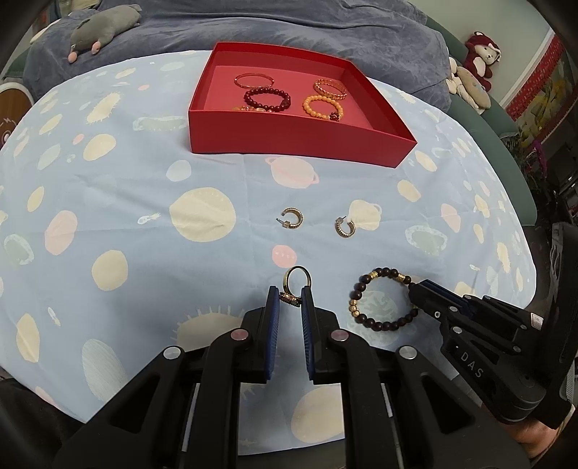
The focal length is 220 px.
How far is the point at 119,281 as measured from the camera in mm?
124

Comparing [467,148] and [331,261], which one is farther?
[467,148]

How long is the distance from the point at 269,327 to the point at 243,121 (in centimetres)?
15.8

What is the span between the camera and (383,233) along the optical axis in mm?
200

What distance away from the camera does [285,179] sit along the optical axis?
0.648 feet

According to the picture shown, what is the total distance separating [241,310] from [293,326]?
3.7cm

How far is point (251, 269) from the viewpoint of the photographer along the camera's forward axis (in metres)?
0.155

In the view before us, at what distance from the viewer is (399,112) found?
14.04 inches

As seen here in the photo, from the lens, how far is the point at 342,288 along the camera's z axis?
0.165m

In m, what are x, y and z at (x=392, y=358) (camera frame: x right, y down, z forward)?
(0.037, 0.045, 0.065)

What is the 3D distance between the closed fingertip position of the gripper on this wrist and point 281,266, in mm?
33

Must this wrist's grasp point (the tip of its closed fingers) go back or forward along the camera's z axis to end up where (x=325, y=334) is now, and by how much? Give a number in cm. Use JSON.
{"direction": "back", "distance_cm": 5.0}

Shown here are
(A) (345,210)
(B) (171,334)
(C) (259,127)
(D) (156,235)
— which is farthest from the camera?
(A) (345,210)

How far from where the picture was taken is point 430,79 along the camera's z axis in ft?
2.643

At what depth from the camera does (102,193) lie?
0.146 meters

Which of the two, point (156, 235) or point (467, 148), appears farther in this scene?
point (467, 148)

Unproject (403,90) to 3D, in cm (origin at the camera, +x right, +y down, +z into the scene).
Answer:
(54.4, -69.2, 79.7)

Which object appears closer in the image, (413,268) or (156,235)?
(156,235)

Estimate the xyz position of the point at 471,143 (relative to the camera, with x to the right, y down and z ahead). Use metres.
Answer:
(0.540, -0.271, 0.454)

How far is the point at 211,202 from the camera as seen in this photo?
170mm

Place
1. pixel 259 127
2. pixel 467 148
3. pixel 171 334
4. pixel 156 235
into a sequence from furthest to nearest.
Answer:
pixel 467 148 → pixel 259 127 → pixel 156 235 → pixel 171 334

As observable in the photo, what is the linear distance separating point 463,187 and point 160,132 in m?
0.456

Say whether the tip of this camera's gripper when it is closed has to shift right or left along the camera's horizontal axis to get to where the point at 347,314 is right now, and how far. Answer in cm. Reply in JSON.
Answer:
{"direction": "right", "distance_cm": 4.4}

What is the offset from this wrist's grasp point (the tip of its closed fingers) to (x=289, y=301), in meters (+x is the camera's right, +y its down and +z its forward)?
(0.000, 0.010, 0.013)

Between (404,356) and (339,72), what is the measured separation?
0.439m

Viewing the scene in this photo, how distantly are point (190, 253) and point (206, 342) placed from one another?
0.064 meters

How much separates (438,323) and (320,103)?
12.46 inches
